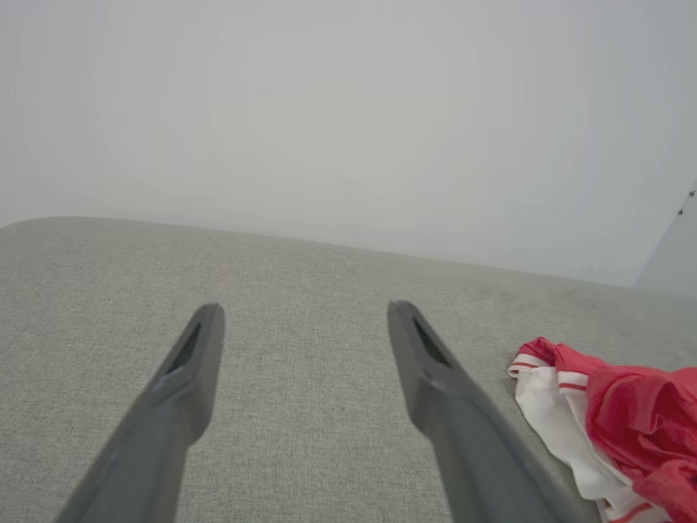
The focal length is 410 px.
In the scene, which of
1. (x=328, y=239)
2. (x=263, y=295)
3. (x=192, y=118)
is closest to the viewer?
(x=263, y=295)

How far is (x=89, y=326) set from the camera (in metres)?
0.294

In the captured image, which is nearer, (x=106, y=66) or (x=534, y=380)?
(x=534, y=380)

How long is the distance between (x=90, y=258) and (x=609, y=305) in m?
0.535

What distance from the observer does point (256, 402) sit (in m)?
0.262

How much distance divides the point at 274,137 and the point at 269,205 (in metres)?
0.109

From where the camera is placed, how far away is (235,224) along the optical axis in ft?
2.180

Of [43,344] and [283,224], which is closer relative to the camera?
[43,344]

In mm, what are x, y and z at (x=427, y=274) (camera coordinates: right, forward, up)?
(83, 446, -13)

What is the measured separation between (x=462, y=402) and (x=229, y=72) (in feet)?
1.962

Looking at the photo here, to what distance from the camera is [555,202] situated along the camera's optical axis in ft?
2.417

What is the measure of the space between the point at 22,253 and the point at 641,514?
0.523 meters

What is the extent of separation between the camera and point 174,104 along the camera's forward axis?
22.30 inches

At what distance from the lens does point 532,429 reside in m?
0.290

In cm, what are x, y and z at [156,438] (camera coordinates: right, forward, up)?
(-3.1, 6.4, -2.8)

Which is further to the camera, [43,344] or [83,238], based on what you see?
[83,238]

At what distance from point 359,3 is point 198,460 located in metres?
0.565

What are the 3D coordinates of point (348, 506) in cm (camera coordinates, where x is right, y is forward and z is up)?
(0.0, 22.1, -13.0)

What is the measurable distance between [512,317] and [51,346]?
1.255 ft

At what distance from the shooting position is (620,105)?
67.2cm

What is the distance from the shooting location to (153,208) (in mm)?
633

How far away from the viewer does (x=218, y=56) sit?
0.546 meters

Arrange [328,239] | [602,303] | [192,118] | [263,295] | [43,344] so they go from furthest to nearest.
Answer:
[328,239] > [192,118] > [602,303] > [263,295] > [43,344]
